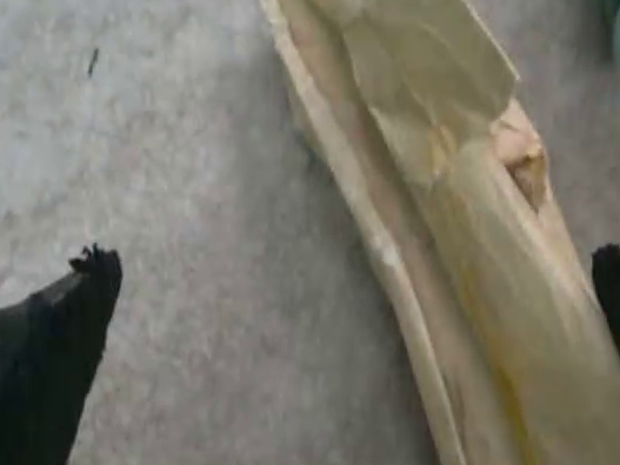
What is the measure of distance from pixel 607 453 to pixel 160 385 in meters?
0.12

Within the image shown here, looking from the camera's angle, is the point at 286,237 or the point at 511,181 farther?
the point at 286,237

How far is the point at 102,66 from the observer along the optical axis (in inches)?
8.31

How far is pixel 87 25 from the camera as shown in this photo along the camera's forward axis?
0.713 ft

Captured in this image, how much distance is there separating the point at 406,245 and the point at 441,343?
0.02 m

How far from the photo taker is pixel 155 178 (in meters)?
0.20

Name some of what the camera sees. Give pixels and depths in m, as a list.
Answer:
- crumpled brown paper bag (461,320): 0.139 m

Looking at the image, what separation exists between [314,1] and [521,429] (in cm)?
10.5

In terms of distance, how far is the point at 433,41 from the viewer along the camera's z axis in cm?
15.0

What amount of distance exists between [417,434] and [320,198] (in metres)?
0.07

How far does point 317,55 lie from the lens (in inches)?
6.68

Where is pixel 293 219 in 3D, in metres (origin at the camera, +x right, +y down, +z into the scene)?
(-0.006, -0.003, 0.188)

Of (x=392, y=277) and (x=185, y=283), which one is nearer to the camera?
(x=392, y=277)

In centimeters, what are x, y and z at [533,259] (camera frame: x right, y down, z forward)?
(4.9, 0.5, 12.5)

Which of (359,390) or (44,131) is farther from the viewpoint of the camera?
(44,131)

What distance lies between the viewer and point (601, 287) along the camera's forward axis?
120 mm

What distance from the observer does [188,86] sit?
0.21 meters

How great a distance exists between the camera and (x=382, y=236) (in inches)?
5.74
